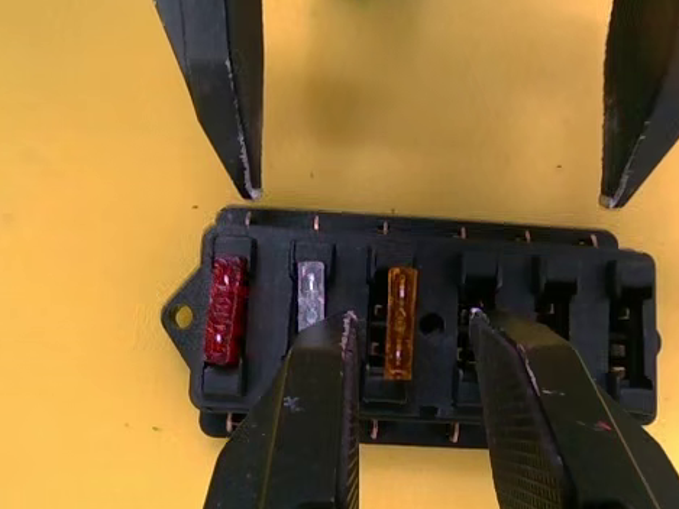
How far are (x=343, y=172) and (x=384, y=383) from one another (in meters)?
0.054

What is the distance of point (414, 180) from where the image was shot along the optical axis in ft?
0.451

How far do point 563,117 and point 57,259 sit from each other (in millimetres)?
126

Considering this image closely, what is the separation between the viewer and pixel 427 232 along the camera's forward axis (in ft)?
0.401

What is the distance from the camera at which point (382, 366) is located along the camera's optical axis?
0.352 ft

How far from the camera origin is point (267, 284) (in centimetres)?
10.8

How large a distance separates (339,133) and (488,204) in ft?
0.132

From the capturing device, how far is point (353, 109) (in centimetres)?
14.1

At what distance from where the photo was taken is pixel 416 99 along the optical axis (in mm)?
141

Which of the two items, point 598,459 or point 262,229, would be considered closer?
point 598,459

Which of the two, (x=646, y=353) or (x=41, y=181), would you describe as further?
(x=41, y=181)

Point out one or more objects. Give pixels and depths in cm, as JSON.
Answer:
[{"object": "red fuse", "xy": [225, 310], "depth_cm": 10.3}, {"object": "grey fuse", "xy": [313, 295], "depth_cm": 10.6}, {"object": "orange fuse", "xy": [401, 320], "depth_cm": 10.5}]

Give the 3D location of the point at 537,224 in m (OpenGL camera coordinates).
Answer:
(0.045, 0.007, -0.125)

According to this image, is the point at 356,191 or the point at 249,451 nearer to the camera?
the point at 249,451

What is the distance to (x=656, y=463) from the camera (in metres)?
0.058

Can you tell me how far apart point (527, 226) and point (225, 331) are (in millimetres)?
70

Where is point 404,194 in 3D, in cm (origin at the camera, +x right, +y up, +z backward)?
(1.6, 1.4, -13.7)

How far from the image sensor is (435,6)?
0.146 metres
